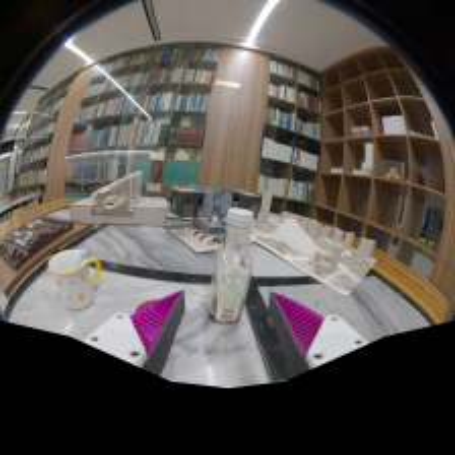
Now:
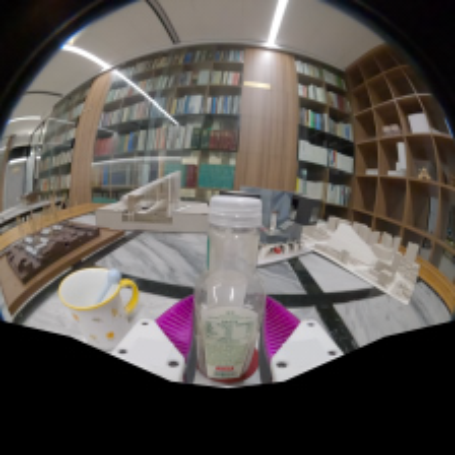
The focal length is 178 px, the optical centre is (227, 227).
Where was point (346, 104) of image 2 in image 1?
[317, 104]
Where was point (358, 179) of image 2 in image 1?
[322, 177]
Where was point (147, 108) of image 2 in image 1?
[120, 104]
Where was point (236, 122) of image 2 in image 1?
[204, 120]
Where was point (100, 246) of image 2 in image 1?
[74, 237]
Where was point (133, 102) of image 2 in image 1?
[108, 98]
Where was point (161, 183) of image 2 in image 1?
[125, 181]
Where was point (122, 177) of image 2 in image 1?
[93, 172]
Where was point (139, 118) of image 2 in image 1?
[112, 114]
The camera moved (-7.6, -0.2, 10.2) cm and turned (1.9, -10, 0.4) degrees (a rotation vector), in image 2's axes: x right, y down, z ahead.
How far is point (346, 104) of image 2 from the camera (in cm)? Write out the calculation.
Same point in image 1: (317, 104)
Lens distortion: too large to triangulate
Depth ≈ 170.0 cm
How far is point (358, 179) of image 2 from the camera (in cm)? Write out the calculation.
Same point in image 1: (322, 177)
Lens distortion: too large to triangulate
Depth ≈ 196.4 cm
